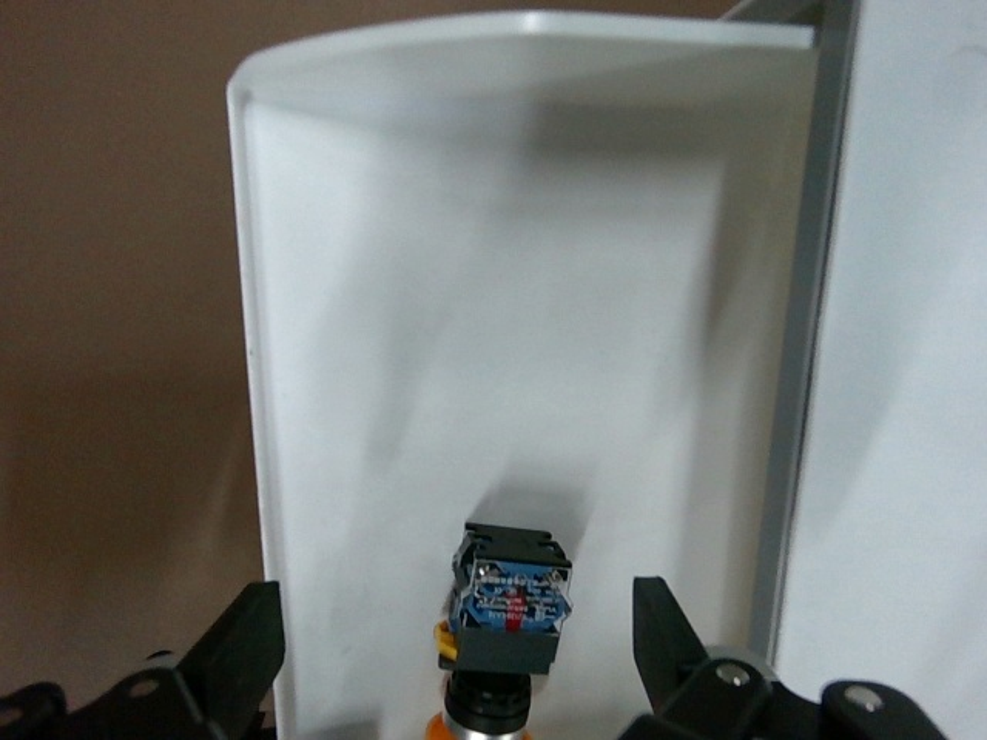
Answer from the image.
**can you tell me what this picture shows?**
a robot gripper's black fingers are open on either side of a small electrical switch-like part lying in a white plastic bin.

**Distance of the button at (509, 602) from the lens?**
23.2 centimeters

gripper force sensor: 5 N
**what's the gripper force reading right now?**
5 N

**How do I reposition the tool tip sideways and up or down so it's aimed at the button at (509, 602)?**
Right 1.6 centimeters, down 3.7 centimeters

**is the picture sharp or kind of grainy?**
a bit soft and grainy

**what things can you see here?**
a white bin, a small black and blue electrical part with an orange bit at the bottom, two black gripper fingers and a brown surface.

